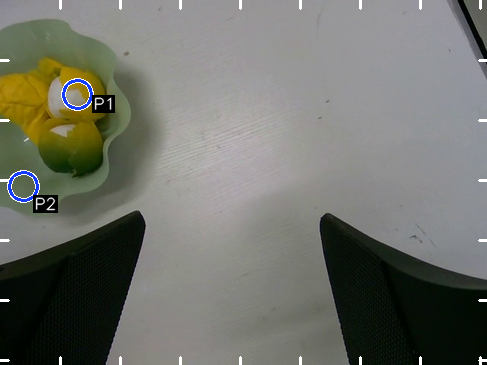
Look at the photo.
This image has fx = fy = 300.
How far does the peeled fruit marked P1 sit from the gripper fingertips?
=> 290 mm.
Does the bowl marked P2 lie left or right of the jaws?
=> Left.
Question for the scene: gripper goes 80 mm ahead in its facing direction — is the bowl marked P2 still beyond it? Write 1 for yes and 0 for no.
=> 1
